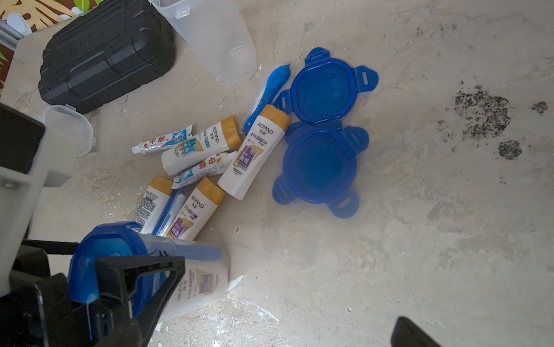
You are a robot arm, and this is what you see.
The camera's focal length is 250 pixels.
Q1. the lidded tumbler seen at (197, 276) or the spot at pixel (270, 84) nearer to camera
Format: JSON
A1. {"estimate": "lidded tumbler seen at (197, 276)"}

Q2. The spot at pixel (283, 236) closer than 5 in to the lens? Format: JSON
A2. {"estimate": false}

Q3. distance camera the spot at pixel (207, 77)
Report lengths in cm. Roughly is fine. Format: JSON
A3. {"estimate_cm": 41}

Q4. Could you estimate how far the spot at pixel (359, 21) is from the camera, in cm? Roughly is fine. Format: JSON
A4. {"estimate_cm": 36}

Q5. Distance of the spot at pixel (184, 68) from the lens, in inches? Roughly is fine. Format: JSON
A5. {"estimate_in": 17}

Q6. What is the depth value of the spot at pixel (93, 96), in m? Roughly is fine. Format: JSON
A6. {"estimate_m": 0.43}

